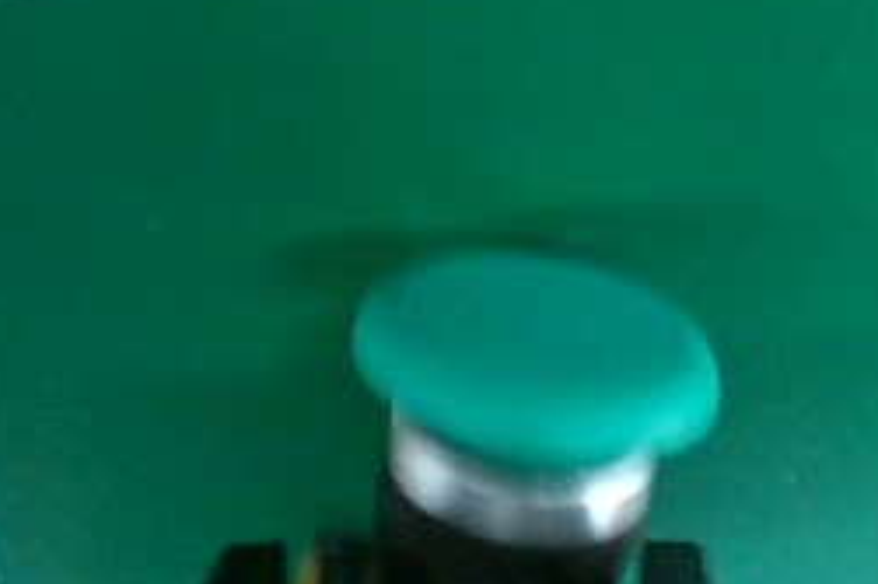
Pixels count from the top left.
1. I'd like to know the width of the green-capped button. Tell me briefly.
40 millimetres, roughly.
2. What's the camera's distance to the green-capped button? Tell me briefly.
Estimated at 148 millimetres.
